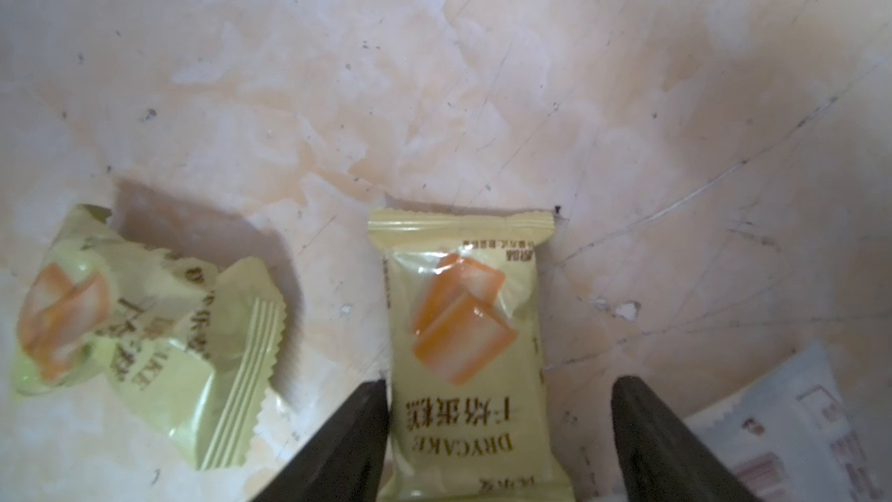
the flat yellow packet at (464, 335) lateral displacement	left by 0.9 centimeters
